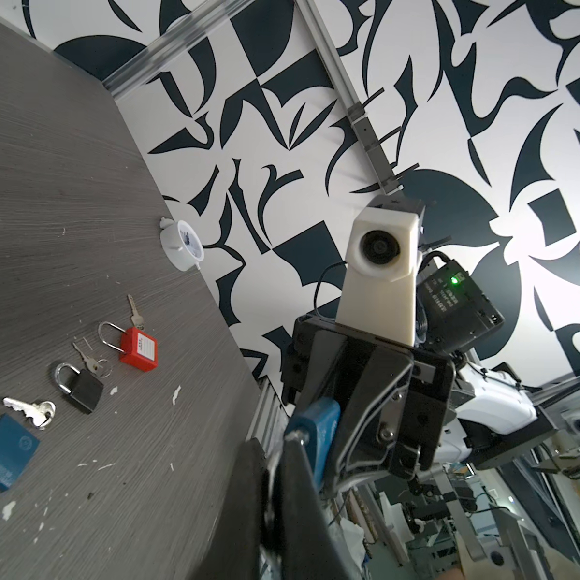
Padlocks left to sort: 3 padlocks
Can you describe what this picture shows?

A tilted view of a dark wood-grain table with padlocks, keys and a white roll on it, beside robot equipment and a wall with a bold black-and-white pattern.

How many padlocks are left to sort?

There are 3 padlocks left to sort.

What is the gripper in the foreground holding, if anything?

Nothing that can be clearly seen

Would the gripper still be short of the silver key at (x=27, y=409) after advancing 20 centimetres in the direction it points? Reply YES or NO.

NO

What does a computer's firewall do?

It monitors network traffic and blocks connections that aren't allowed.

Compute the lateral displacement of the silver key at (x=27, y=409) from the center of the fingertips. (Unit: centimeters) A rough figure will do.

left by 20 centimetres

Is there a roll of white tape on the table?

Yes, a white roll that looks like tape is near the table's edge.

Compute the depth of the red padlock at (x=138, y=349) in camera coordinates. (Unit: centimeters) A rough figure will do.

around 40 centimetres

